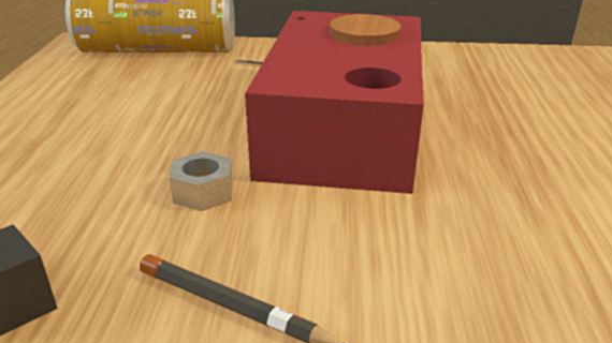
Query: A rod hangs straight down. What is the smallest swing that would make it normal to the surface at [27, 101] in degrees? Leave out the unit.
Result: 0
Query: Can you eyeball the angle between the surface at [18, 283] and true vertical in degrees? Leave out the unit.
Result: 0
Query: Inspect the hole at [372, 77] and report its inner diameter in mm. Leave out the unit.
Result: 32
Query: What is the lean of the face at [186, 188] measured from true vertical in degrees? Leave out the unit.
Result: 1
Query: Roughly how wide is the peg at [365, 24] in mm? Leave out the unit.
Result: 47
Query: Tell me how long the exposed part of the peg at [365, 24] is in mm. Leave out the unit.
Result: 7
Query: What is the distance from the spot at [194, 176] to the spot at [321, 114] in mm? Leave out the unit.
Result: 81
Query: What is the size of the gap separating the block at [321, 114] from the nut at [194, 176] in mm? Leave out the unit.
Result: 10
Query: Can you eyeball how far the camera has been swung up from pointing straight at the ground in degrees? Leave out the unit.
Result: 60
